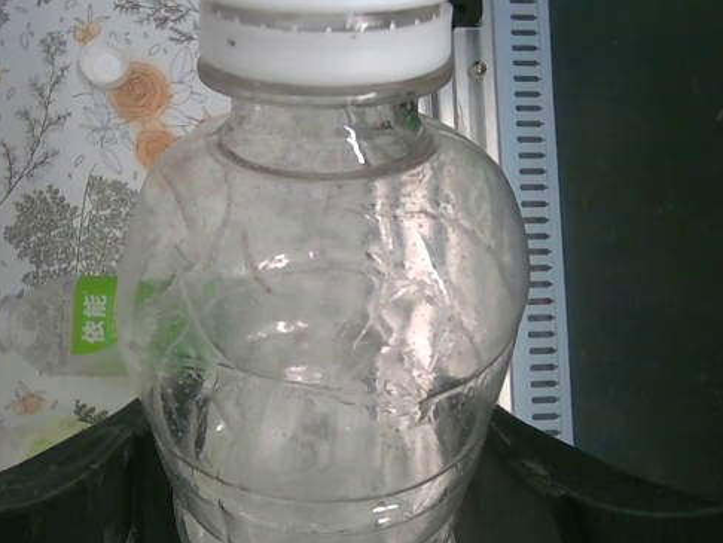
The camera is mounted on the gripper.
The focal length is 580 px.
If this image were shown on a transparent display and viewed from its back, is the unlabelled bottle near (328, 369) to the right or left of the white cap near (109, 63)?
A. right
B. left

B

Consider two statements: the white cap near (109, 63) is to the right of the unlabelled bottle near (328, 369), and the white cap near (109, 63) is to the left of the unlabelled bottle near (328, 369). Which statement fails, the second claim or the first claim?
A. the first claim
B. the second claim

A

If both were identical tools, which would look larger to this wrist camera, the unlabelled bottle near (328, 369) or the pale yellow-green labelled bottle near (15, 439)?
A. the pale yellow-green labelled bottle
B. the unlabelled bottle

B

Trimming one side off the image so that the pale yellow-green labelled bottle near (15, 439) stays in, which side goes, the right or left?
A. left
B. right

B

